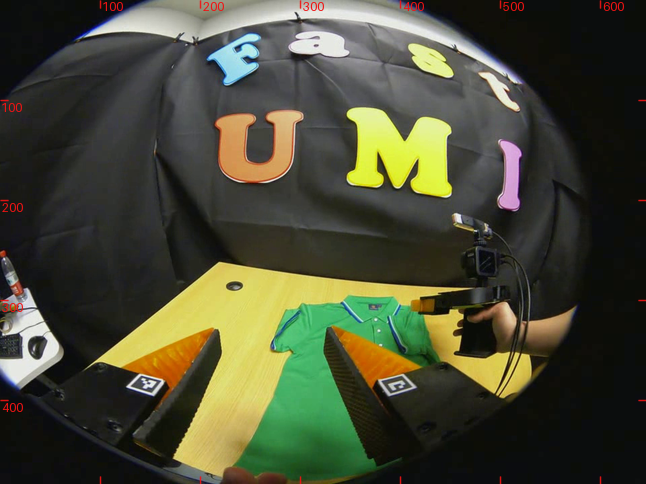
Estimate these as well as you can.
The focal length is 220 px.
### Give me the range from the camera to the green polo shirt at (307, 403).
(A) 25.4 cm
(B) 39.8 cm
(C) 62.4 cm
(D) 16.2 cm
A

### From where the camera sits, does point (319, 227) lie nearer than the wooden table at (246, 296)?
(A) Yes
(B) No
B

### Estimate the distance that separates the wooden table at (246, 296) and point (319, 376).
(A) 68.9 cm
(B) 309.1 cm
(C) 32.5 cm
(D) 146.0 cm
C

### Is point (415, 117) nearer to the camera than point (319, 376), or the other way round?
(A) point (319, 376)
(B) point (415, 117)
A

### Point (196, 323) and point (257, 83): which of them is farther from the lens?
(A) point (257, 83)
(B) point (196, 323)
A

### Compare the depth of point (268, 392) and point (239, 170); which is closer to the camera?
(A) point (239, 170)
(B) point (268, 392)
B

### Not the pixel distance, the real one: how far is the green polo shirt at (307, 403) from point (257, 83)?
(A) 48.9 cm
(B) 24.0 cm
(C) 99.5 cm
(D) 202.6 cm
C

